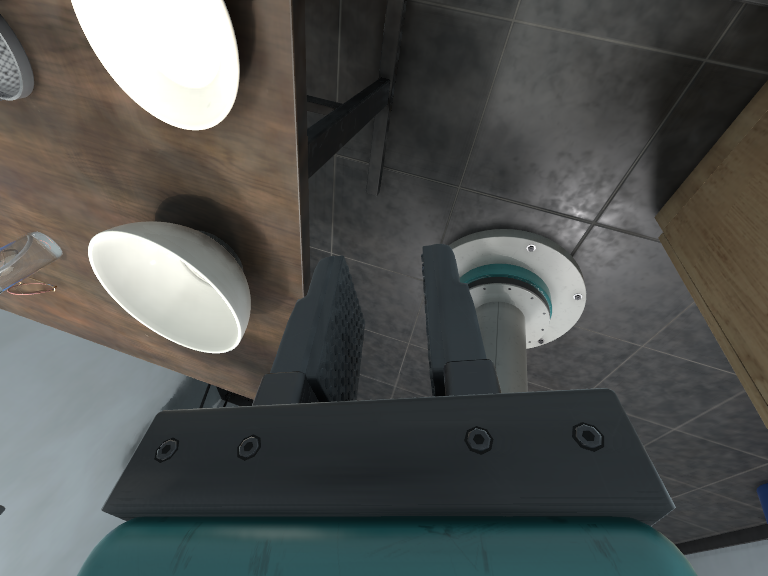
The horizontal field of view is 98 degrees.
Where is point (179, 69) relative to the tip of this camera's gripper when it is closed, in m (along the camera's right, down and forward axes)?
(-0.140, -0.147, 0.092)

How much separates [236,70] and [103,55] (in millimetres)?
99

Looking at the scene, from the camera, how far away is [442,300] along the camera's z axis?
94 millimetres

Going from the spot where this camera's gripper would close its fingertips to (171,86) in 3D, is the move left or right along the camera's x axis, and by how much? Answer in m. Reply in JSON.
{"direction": "left", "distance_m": 0.149}

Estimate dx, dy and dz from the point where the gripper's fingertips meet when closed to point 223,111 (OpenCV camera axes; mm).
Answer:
(-107, -115, 85)

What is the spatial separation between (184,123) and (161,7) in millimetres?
63

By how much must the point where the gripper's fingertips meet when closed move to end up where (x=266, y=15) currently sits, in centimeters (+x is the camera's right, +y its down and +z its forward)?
(-7.2, -16.0, 6.4)

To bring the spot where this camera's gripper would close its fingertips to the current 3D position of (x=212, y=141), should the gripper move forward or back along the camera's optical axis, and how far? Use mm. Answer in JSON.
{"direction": "forward", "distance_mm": 130}

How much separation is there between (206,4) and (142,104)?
3.25 inches

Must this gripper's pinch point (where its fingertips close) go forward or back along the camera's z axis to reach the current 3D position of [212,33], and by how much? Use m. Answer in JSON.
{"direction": "forward", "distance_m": 0.071}

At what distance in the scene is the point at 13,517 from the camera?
4.103 ft

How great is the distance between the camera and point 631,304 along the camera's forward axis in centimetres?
110.0

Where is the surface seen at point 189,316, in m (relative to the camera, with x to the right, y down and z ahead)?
(-0.218, 0.032, 0.372)

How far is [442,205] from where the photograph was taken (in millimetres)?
1058

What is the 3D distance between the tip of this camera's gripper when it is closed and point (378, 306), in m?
1.324

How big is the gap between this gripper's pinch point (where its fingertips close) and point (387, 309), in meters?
1.321

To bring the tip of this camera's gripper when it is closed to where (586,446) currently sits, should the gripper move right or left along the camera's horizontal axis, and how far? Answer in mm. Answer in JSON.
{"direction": "right", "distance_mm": 30}

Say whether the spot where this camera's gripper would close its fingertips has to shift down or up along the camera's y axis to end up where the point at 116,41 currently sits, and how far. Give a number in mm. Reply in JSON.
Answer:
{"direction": "up", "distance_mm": 159}

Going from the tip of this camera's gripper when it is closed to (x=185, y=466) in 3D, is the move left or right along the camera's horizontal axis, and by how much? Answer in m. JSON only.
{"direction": "left", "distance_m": 0.041}

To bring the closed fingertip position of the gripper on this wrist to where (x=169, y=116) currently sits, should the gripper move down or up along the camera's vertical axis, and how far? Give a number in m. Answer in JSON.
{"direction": "up", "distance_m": 0.120}
